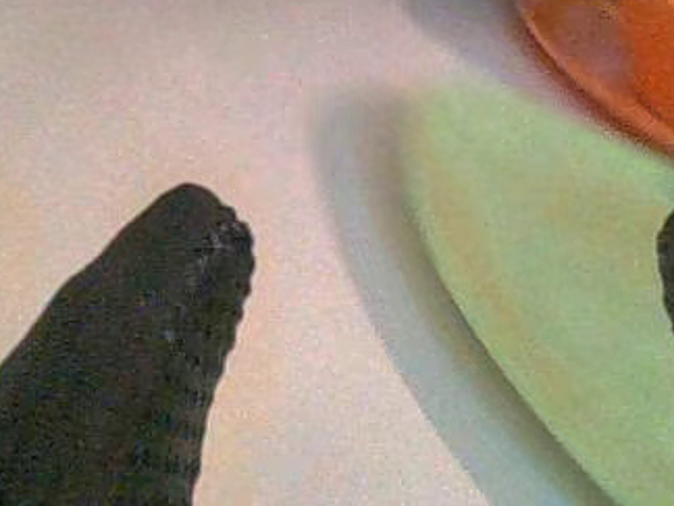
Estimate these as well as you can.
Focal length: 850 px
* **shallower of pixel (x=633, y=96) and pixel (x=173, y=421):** pixel (x=173, y=421)
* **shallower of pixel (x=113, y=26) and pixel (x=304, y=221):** pixel (x=304, y=221)
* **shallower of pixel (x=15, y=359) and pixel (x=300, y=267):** pixel (x=15, y=359)
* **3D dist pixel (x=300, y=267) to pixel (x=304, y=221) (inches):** 0.7
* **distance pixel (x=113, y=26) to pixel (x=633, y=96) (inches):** 9.8
